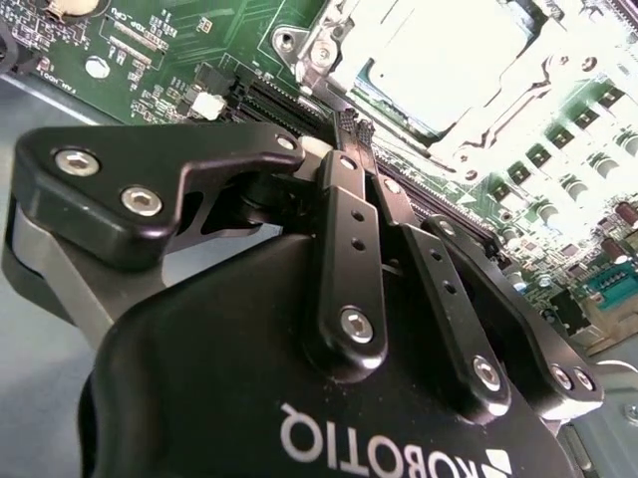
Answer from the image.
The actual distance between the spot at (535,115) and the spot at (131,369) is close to 16 centimeters.
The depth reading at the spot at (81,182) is 7 centimeters.
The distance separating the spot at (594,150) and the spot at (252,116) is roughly 14 centimeters.
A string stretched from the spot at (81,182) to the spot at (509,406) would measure 10 centimeters.
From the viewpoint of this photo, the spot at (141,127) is 9 centimeters away.
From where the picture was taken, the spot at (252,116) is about 15 centimeters away.
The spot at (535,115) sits 15 centimeters from the camera.
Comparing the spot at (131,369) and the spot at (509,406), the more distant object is the spot at (509,406).
